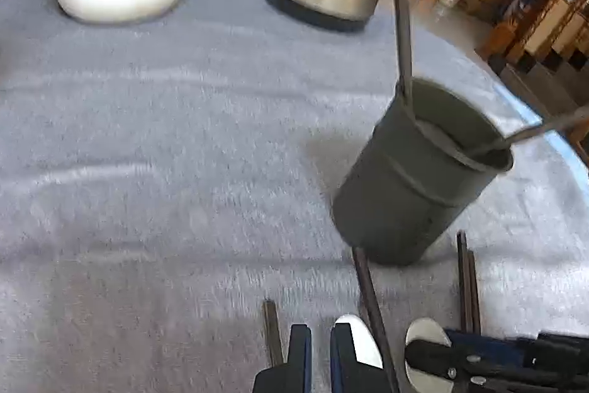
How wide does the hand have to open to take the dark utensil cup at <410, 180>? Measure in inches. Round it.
3in
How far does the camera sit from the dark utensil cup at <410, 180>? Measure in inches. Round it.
8in
